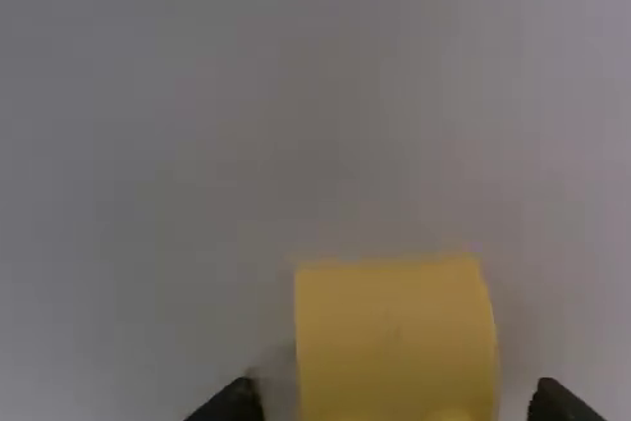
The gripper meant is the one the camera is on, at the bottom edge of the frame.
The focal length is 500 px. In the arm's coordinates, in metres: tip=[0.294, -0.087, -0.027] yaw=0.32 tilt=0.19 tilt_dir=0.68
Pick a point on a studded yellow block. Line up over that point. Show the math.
Studded yellow block: at (396, 356)
Going straight down, the gripper lands at: (393, 407)
Offset right in the picture ≈ -0.001 m
Offset up in the picture ≈ 0.022 m
Picture right, in the arm's axes = (cos(yaw), sin(yaw)) = (cos(0.32), sin(0.32)) = (0.949, 0.315)
Picture up, in the arm's axes = (-sin(yaw), cos(yaw)) = (-0.315, 0.949)
Move = offset right × picture right + offset up × picture up = -0.001 × (0.949, 0.315) + 0.022 × (-0.315, 0.949) = (-0.008, 0.021) m
Goal = tip + move = (0.294, -0.087) + (-0.008, 0.021) = (0.286, -0.066) m
Length of the move = √((-0.008)² + 0.021²) = 0.022 m
Lined up already (within 0.02 m)? 0.022 ≥ 0.02, so no
